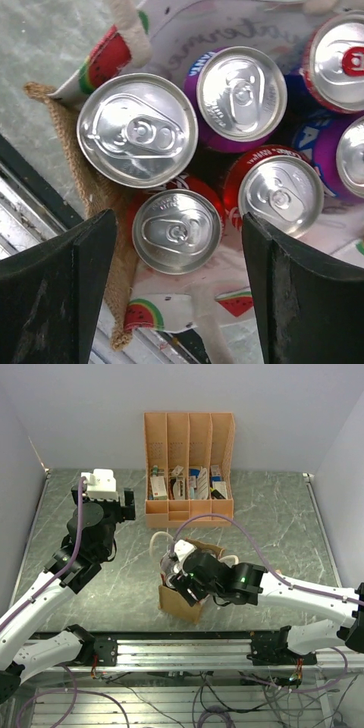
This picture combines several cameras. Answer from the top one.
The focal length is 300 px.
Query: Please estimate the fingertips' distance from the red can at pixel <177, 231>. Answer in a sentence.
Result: Measured at the fingertips, my distance to the red can at pixel <177, 231> is 1.2 inches.
